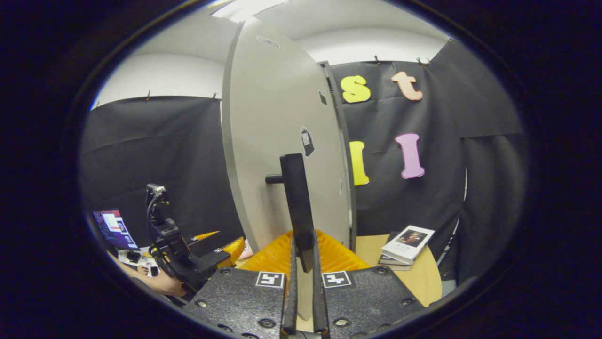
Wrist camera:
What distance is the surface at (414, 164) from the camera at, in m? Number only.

0.688

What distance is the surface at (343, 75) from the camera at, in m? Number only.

0.818

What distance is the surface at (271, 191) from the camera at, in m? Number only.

0.144

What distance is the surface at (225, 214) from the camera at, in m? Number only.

0.680

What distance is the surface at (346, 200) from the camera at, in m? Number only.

0.404

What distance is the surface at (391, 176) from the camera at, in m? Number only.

0.753

